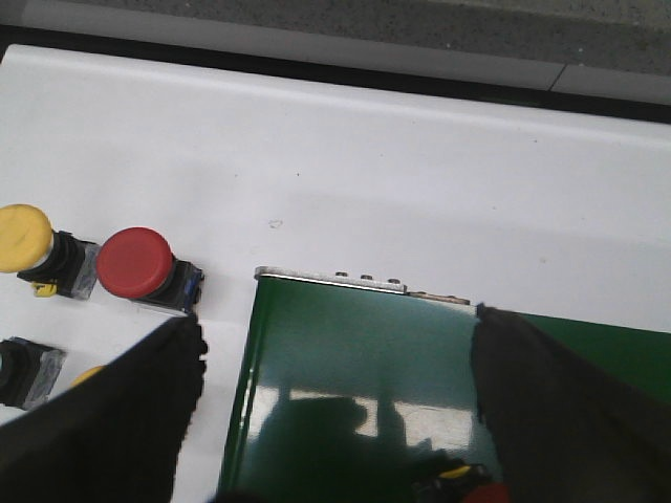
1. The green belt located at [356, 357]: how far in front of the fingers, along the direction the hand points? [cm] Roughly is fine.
12 centimetres
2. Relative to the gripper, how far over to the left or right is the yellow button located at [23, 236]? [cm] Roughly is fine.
left 16 centimetres
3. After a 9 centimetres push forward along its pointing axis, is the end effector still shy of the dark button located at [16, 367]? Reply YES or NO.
YES
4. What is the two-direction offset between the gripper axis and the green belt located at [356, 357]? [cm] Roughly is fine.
right 1 centimetre, down 8 centimetres
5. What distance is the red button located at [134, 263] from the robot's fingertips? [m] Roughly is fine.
0.18 metres
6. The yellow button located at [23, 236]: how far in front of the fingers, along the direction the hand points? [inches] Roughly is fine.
6 inches
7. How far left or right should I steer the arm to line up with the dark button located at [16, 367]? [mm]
left 169 millimetres
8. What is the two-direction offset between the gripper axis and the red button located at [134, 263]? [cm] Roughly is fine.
left 10 centimetres and down 4 centimetres
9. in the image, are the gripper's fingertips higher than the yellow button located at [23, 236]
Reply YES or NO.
NO
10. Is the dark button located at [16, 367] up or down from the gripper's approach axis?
down
